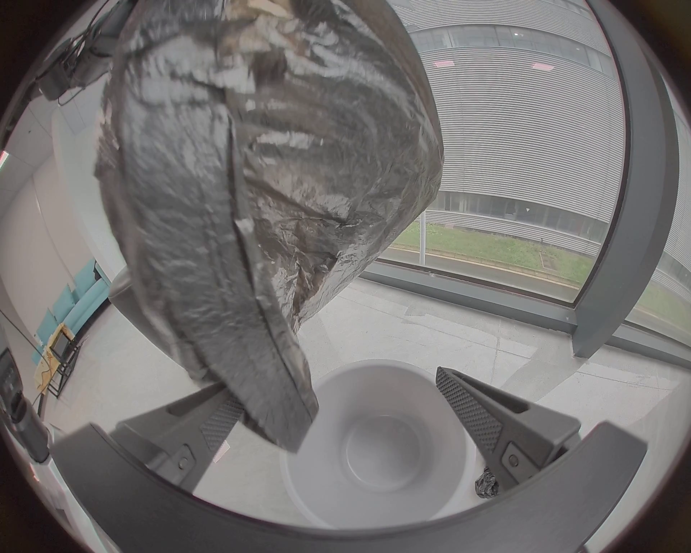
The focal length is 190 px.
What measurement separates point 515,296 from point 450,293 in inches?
8.32

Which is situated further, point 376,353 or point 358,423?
point 376,353

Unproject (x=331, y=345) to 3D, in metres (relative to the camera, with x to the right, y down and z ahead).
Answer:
(-0.041, 0.206, 0.546)

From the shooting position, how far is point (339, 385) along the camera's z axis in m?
0.251

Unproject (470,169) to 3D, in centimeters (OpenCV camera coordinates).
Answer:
(33.2, -28.6, 39.6)

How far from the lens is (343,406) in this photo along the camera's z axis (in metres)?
0.272

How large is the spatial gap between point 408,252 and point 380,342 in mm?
337

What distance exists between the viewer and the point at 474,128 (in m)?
0.313

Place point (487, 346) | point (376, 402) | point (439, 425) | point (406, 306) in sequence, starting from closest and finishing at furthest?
point (439, 425), point (376, 402), point (487, 346), point (406, 306)

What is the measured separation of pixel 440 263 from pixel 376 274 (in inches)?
9.07

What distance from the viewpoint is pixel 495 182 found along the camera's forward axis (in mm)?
377

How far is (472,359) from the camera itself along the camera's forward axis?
40.5 cm

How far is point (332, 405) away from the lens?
10.05 inches

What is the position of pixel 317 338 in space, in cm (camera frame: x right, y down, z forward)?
(-8.7, 19.3, 57.8)

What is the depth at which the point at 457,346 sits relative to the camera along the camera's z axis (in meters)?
0.443

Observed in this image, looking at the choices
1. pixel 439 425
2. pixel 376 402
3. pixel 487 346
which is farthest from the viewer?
pixel 487 346

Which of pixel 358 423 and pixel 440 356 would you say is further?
pixel 440 356

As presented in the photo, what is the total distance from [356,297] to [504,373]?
51.8 centimetres

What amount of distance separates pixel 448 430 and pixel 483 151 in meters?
0.579

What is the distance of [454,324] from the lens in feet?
1.631

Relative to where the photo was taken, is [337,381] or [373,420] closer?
[337,381]

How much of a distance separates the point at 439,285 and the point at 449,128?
45.9cm

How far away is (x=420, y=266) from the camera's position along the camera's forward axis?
0.646m
